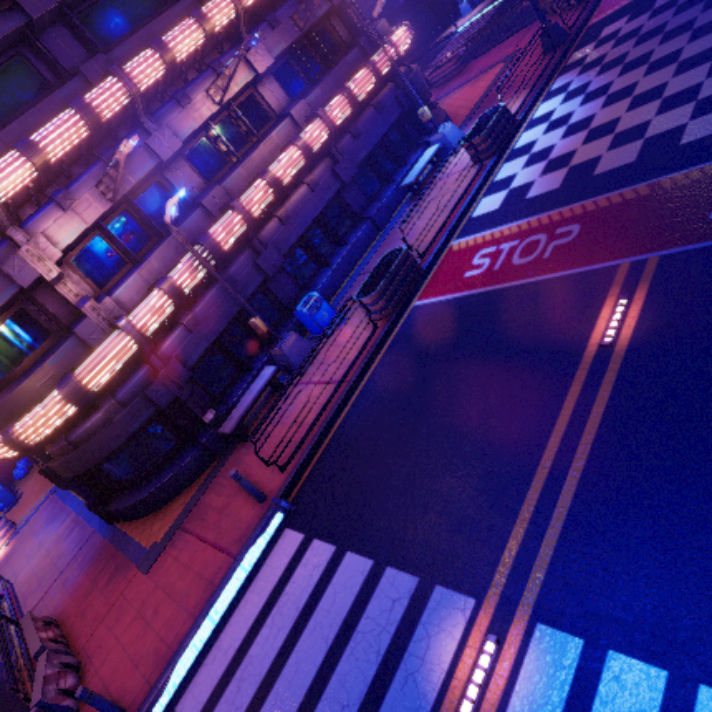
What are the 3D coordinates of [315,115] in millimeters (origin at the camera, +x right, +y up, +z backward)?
(-1462, 8202, -17726)

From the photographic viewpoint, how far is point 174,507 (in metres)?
14.8

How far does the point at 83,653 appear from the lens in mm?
12368

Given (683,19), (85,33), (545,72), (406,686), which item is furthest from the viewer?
(545,72)

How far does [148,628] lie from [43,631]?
13.2 ft

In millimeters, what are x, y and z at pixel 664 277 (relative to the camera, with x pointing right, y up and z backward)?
(5208, 1372, -9806)

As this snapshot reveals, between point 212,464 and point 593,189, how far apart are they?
1229cm

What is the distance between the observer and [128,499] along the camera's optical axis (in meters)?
15.5

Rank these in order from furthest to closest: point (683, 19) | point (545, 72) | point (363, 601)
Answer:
point (545, 72) > point (683, 19) > point (363, 601)

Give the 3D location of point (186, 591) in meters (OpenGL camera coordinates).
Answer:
(-3.83, -5.24, -11.55)

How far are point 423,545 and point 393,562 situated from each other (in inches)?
22.9

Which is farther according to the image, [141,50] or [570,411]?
[141,50]

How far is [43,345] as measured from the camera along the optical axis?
13.2 metres

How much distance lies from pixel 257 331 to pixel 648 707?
12.2 metres

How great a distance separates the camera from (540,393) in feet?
31.6

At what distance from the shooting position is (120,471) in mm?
15576

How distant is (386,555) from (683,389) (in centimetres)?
507

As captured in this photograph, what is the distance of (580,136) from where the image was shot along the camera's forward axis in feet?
51.7

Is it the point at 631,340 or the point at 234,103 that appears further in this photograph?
the point at 234,103

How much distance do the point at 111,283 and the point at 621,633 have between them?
13568mm

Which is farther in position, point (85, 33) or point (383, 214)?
point (383, 214)

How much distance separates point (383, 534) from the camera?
9.51 metres

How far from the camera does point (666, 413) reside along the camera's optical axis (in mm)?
7936
